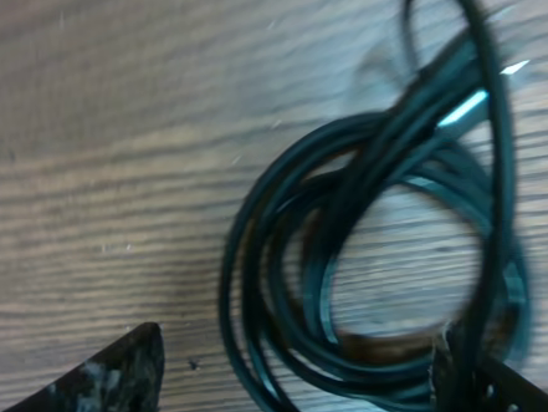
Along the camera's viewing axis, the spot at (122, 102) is 6.1 inches out.
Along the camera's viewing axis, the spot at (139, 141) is 6.1 inches out.
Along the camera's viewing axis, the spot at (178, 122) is 6.0 inches out.
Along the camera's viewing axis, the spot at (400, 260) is 5.7 inches out.
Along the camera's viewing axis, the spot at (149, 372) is 3.6 inches out.
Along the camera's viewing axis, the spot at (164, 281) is 6.2 inches out.
